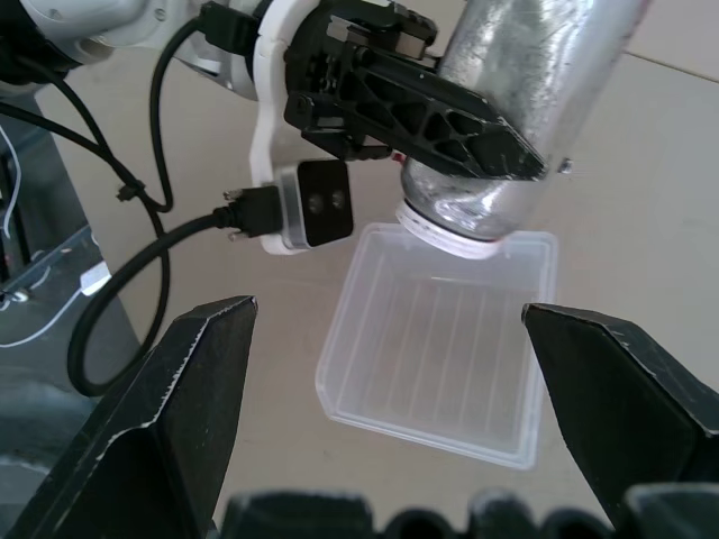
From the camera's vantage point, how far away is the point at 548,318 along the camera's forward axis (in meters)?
0.09

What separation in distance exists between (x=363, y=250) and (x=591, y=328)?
20.4cm

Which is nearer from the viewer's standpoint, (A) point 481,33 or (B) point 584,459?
(B) point 584,459

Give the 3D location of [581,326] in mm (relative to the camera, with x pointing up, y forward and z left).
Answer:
(-10, 80, -40)

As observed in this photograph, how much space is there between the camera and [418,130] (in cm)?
14.3

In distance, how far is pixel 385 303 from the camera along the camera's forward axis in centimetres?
28.7

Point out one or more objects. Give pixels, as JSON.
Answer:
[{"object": "shallow see-through white plastic box", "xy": [438, 355]}]

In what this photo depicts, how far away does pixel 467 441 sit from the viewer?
0.23m

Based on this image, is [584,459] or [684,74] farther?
[684,74]

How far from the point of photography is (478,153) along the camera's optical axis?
5.43 inches

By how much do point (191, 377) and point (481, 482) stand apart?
192 mm

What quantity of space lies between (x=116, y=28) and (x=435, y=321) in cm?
22.5

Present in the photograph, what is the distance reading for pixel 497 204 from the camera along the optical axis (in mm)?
151

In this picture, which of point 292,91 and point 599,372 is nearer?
point 599,372

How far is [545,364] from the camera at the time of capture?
0.09 metres

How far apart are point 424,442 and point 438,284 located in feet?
0.32

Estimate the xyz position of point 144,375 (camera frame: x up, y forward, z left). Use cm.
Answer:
(-1.5, 6.4, 3.0)

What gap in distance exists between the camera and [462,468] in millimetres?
222
